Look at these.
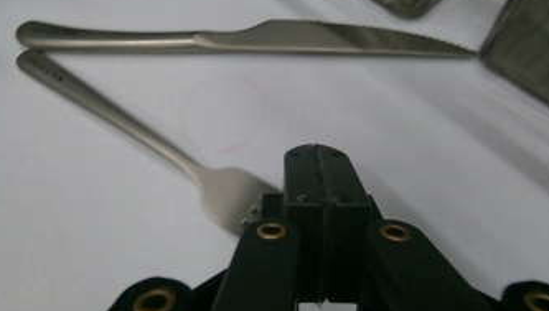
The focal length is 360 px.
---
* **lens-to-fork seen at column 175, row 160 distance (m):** 0.154
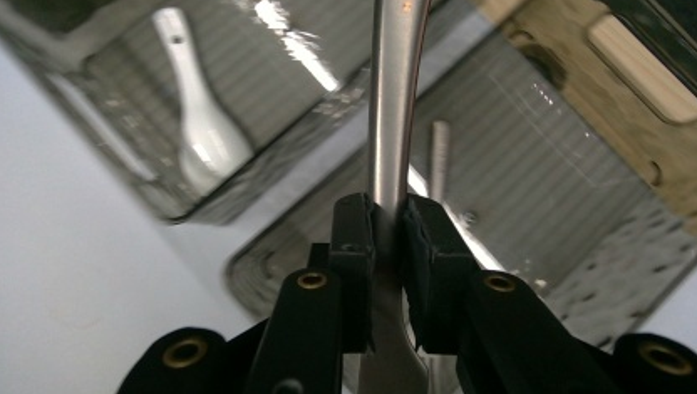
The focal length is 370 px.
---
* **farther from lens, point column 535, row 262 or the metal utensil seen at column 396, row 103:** point column 535, row 262
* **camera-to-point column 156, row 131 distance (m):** 0.243
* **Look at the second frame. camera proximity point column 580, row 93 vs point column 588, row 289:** point column 588, row 289
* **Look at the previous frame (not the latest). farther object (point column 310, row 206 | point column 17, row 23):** point column 17, row 23
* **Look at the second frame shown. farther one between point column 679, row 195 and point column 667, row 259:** point column 679, row 195
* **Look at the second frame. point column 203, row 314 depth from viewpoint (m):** 0.231
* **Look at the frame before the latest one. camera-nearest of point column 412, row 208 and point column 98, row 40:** point column 412, row 208
